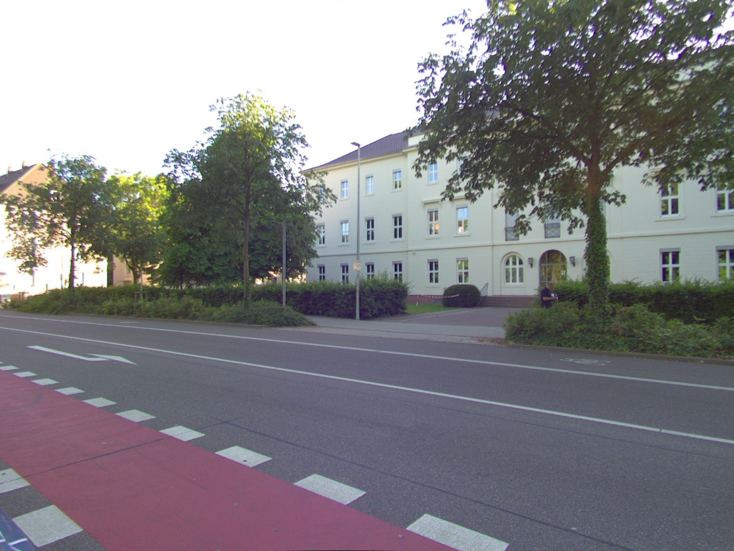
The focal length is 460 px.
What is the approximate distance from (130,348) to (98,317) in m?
17.8

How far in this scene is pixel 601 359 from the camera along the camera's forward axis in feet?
32.5

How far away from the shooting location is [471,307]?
30913mm

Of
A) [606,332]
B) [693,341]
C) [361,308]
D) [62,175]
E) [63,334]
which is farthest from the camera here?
[62,175]

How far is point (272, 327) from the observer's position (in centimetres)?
1825

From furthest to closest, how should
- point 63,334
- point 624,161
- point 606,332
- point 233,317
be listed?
1. point 233,317
2. point 63,334
3. point 624,161
4. point 606,332

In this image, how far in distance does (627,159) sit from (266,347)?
414 inches

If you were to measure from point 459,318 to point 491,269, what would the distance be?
12413 millimetres

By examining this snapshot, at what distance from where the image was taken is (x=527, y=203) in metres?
12.9

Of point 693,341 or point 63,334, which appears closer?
point 693,341

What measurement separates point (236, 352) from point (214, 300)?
786 inches

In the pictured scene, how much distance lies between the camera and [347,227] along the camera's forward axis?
43851 mm

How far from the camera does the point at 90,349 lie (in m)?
10.8

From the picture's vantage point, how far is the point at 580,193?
584 inches

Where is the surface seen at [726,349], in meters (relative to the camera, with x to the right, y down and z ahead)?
(7.83, 1.58, 10.42)

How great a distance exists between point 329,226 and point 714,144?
37.5 metres

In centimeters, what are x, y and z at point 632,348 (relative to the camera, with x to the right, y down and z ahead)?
(615, 165, 1095)

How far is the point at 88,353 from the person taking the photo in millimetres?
10069

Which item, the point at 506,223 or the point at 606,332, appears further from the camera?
the point at 506,223

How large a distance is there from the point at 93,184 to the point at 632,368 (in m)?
32.2

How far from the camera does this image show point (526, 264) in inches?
1315

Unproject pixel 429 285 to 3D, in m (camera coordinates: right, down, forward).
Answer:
(5.14, 0.81, 38.20)

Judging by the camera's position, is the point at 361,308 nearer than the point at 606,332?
No
